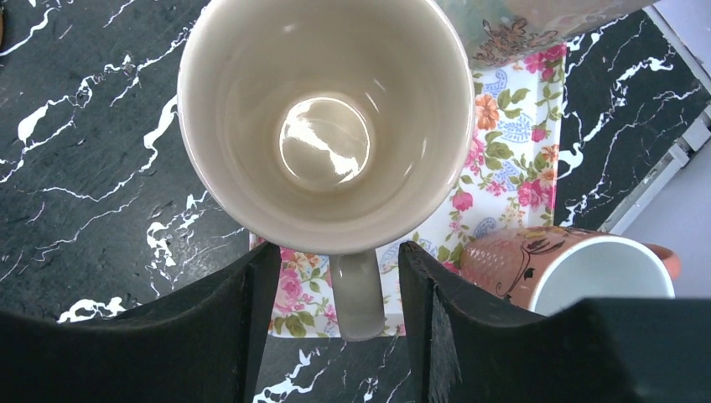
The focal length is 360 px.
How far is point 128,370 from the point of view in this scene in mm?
52

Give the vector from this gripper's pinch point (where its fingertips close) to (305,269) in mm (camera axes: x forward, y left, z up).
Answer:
(105, 27, -27)

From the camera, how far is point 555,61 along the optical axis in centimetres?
25.7

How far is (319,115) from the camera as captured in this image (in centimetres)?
16.4

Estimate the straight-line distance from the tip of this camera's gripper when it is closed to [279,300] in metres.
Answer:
0.12

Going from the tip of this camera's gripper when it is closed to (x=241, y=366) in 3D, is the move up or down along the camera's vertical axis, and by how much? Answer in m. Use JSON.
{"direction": "down", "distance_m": 0.025}

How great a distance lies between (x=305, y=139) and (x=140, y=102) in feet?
0.46

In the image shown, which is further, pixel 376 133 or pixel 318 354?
pixel 318 354

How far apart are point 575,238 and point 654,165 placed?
0.603 ft

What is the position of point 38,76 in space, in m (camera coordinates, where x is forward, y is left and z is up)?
(0.223, 0.197, 0.080)

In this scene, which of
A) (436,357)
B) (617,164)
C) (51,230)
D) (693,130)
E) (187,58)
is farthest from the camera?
(693,130)

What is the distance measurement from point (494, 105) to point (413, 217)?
18.3 centimetres

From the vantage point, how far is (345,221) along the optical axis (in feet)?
0.42

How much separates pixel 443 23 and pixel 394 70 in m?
0.03

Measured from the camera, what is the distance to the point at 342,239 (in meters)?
0.12

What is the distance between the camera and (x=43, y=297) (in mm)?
234

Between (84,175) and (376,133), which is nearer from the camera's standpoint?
(376,133)

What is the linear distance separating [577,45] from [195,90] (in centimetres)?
28.4

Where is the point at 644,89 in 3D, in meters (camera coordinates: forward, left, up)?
(0.284, -0.227, 0.091)

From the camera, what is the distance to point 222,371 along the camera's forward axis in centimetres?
8.3

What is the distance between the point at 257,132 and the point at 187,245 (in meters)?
0.14

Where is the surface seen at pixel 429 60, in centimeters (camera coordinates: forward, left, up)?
(12.5, -2.5, 5.0)

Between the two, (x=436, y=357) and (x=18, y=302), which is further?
(x=18, y=302)

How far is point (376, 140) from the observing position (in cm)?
16.3

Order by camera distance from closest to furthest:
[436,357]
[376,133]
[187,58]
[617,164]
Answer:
[436,357]
[187,58]
[376,133]
[617,164]

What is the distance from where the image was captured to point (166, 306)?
8.0 centimetres

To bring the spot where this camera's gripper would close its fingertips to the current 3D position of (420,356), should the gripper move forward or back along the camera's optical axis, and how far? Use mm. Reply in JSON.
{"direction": "back", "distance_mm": 51}
